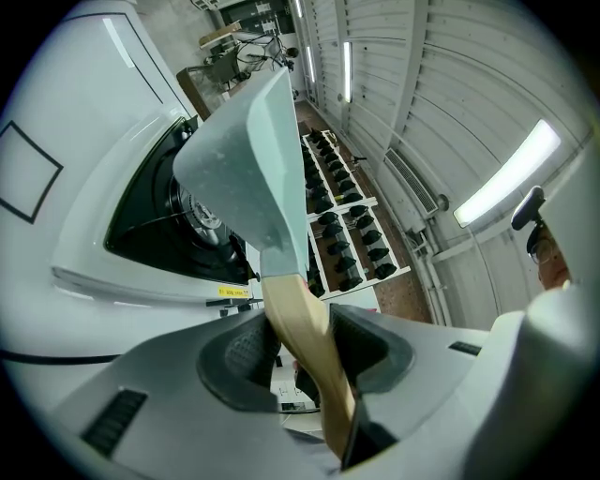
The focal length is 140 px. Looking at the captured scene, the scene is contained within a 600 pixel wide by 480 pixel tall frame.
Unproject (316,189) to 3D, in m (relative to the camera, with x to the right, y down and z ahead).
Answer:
(0.213, -0.706, 1.983)

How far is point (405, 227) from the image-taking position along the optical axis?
2072mm

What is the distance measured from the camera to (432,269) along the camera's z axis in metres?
1.577

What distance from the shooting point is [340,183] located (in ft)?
6.622

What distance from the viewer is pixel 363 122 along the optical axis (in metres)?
2.592

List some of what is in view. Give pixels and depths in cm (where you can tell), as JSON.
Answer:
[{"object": "handle", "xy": [306, 337], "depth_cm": 6.8}, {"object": "black burner", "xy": [179, 211], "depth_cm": 12.7}, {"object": "pan", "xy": [248, 159]}]

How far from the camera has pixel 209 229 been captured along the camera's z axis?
0.590ft

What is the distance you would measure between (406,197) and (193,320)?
2.598m

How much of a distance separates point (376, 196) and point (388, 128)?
4.050ft

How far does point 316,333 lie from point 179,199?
0.182m

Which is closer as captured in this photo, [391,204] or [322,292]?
[322,292]

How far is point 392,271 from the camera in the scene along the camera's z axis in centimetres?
139.4

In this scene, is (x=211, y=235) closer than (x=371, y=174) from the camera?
Yes

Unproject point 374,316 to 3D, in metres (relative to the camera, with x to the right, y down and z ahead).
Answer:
(0.041, 0.044, 0.068)

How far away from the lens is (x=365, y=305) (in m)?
1.427

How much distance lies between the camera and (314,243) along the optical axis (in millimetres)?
1728

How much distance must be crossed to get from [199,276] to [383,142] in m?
3.339

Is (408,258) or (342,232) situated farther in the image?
(408,258)
